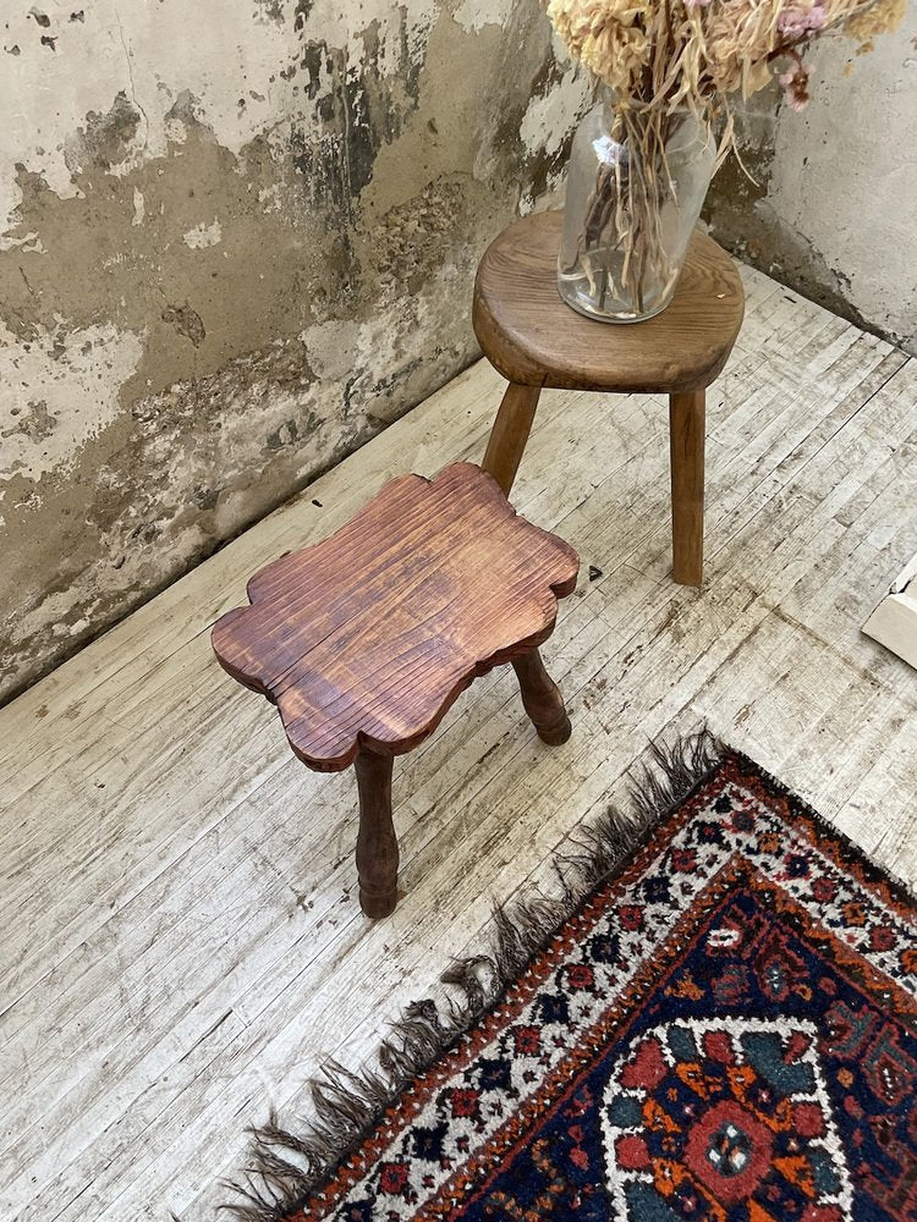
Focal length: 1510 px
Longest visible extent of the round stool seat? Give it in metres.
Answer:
0.29
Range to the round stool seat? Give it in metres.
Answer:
1.66
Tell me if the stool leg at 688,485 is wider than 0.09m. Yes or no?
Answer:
no
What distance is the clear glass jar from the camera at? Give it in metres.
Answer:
1.57
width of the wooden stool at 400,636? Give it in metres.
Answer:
0.34
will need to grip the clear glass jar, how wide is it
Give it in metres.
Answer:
0.14
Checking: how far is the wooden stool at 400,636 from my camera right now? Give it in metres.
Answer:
1.53
